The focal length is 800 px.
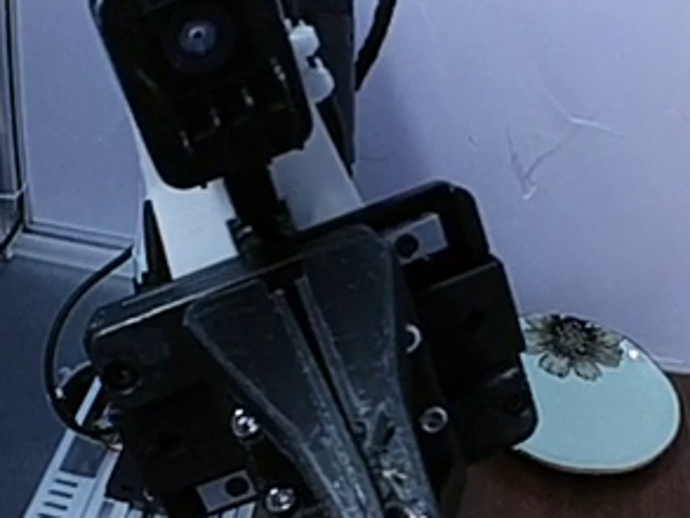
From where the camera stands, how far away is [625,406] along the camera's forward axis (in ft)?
2.186

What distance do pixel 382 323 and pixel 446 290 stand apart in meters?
0.048

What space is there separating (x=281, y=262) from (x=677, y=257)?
0.655m

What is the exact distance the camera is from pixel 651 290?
29.85 inches

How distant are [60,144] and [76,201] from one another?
6.3 cm

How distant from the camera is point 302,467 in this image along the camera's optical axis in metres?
0.134

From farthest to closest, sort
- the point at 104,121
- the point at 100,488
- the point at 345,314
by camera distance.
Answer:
the point at 104,121, the point at 100,488, the point at 345,314

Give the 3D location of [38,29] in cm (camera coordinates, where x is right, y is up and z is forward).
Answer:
(-28.2, 20.6, 67.4)

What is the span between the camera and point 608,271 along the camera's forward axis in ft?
2.468

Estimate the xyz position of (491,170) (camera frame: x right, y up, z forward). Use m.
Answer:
(0.133, 0.080, 0.715)

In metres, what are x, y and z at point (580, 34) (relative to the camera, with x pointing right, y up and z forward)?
(0.200, 0.189, 0.638)

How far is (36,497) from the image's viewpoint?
20.93 inches

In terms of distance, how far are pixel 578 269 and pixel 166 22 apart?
666mm

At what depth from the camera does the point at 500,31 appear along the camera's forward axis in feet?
2.122

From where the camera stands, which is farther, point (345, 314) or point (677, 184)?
point (677, 184)

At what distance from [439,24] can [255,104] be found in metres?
0.526

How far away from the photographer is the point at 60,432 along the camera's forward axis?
0.586 meters

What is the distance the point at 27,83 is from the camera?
70.7 cm

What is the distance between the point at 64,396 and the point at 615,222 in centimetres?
51.4

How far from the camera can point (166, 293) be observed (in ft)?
0.596

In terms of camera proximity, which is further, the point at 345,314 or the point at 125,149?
the point at 125,149

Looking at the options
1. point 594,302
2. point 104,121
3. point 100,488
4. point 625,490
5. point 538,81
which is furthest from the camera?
point 594,302

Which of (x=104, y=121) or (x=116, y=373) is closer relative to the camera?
(x=116, y=373)
